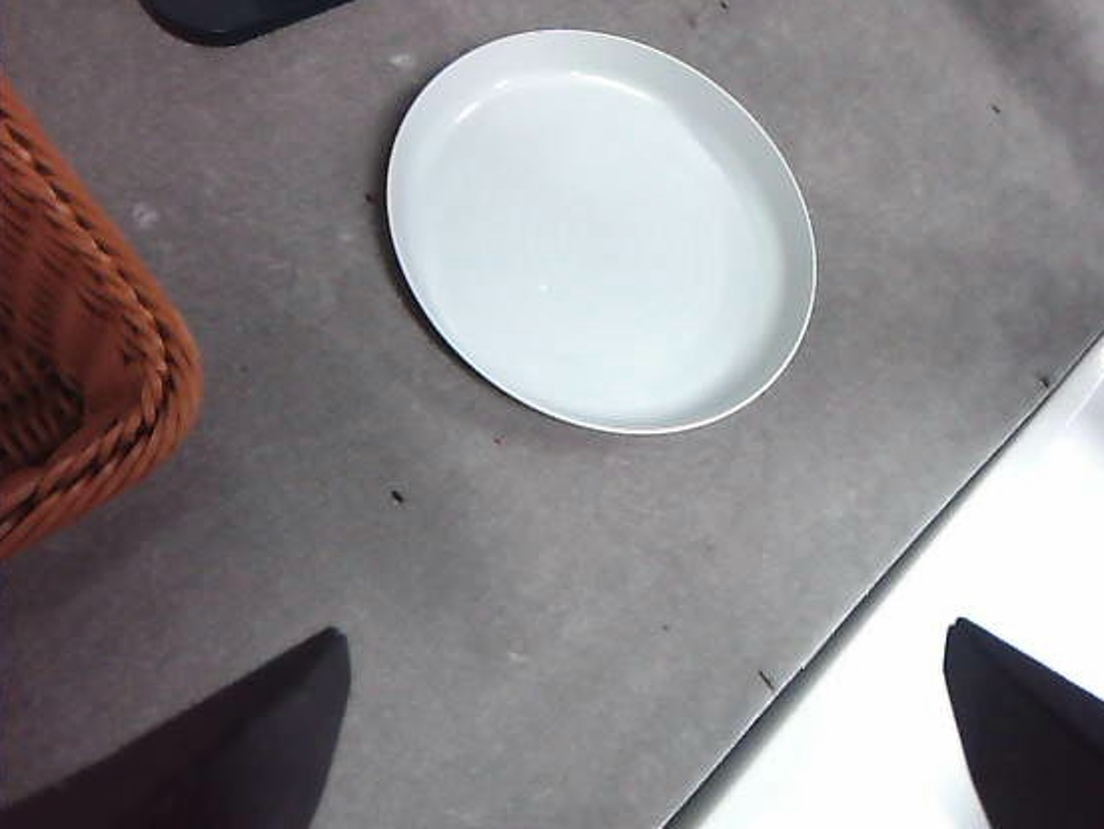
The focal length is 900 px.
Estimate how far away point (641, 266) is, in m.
0.40
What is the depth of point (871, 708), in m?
0.37
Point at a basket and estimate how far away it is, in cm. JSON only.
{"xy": [66, 350], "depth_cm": 28.6}
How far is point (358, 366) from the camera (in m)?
0.34
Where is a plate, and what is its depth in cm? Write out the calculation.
Location: (599, 232)
Opposite edges: (412, 106), (791, 358)
Size in pixels = √((791 - 412)² + (358 - 106)²) = 455 px
Physical size ≈ 18.9 cm
Distance = focal length · physical size / size in pixels = 900 · 18.9 / 455 = 37.4 cm
